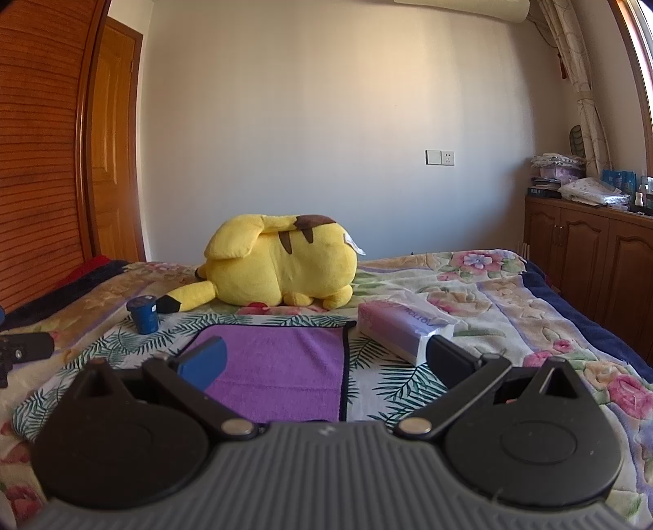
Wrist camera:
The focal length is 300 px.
Depth of point 484,231 from the viewer? Tell me briefly.
About 1.56 m.
I'd like the distance from the camera to point 129,85. Tell me briefly.
Looks like 1.35 m.
Which of point 223,181 or point 267,285 is the shorter distance from the camera? Answer in a sentence.
Pretty sure it's point 267,285.
I'm checking: point 459,119 further than 3 m from the camera? (Y/N)
N
Tell me if point 143,432 is farther away than point 440,25. (Y/N)
N
